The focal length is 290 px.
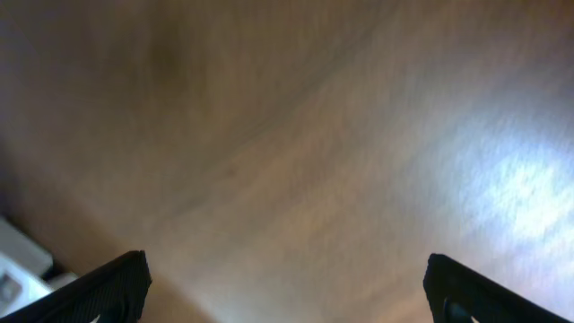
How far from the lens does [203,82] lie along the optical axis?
0.870 ft

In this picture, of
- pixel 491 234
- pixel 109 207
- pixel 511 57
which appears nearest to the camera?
pixel 511 57

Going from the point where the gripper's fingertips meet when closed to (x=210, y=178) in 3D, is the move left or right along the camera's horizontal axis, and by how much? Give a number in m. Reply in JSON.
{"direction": "left", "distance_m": 0.073}

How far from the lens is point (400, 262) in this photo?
0.288 m

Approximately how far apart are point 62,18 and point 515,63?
394 millimetres

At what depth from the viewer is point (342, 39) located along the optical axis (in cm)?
24.1

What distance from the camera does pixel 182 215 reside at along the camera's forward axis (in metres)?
0.305

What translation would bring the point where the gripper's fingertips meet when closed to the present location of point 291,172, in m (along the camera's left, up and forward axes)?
(-0.007, 0.023, 0.183)

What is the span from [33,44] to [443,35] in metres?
0.370

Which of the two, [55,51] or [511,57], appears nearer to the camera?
[511,57]

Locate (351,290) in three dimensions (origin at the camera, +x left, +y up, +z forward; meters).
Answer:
(-0.070, -0.136, 0.304)

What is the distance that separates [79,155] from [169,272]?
0.159 m

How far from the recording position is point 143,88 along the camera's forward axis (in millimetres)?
274

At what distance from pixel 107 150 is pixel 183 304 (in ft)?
0.636

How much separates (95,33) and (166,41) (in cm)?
6.9

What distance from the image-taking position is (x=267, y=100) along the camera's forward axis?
26.2cm

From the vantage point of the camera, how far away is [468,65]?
234 millimetres

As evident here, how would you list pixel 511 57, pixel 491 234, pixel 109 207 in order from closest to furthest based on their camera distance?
pixel 511 57 < pixel 491 234 < pixel 109 207

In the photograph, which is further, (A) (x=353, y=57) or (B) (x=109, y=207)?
(B) (x=109, y=207)

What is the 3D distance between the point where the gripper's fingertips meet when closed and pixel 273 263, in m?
0.225

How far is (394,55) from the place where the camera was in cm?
23.9

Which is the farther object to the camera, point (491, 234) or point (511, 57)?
point (491, 234)

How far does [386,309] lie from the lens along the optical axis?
0.305m

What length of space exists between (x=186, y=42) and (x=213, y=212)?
16.4cm

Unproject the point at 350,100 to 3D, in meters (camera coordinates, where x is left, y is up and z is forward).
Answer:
(-0.057, 0.052, 0.253)

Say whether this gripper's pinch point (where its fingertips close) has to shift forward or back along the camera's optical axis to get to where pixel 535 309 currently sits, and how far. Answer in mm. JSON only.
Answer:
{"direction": "back", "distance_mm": 34}

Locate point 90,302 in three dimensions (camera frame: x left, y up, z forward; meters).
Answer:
(0.046, -0.034, 0.068)
